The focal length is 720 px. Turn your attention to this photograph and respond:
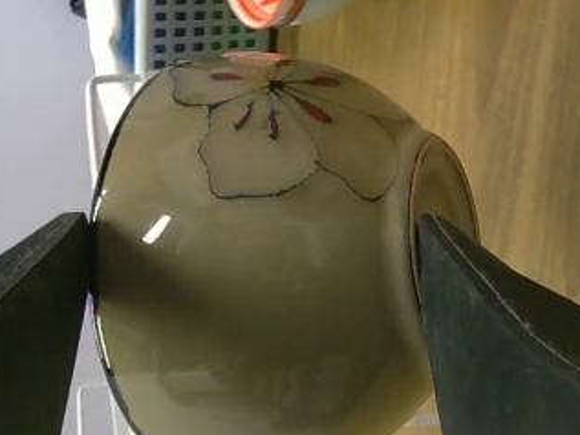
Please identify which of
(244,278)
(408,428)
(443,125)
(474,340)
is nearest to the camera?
(474,340)

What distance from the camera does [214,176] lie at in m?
0.144

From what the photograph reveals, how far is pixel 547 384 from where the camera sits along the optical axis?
0.236 feet

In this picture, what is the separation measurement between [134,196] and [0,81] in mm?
595

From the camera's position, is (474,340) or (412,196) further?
(412,196)

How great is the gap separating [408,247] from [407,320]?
14mm

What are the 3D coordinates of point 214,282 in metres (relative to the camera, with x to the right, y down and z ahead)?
(-0.015, 0.012, 0.141)

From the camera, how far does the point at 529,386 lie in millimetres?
78

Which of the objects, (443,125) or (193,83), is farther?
(443,125)

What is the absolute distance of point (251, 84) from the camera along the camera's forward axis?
15.6 cm

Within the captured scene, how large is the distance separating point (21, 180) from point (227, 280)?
635 mm

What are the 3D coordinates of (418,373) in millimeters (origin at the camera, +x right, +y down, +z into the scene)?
(26, 32, 150)

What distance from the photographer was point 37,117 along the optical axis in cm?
69.9

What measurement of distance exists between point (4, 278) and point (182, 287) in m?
0.041

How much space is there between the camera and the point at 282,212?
14.2 centimetres

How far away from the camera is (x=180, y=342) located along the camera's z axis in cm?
14.2

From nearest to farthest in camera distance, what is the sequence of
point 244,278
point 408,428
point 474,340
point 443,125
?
point 474,340, point 244,278, point 443,125, point 408,428

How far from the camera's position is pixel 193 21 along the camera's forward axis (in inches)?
18.10

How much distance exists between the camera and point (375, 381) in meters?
0.146

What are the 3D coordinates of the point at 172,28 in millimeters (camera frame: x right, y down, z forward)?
(-76, -122, 452)

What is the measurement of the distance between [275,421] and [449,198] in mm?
63

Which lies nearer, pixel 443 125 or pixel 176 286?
pixel 176 286

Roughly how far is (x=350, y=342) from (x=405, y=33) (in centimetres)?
23.1
